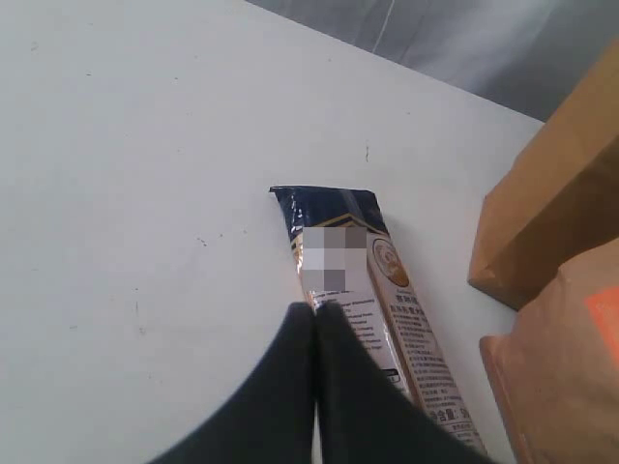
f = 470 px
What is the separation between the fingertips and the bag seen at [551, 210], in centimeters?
28
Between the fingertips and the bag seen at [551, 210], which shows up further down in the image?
the fingertips
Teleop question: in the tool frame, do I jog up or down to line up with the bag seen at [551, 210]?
down
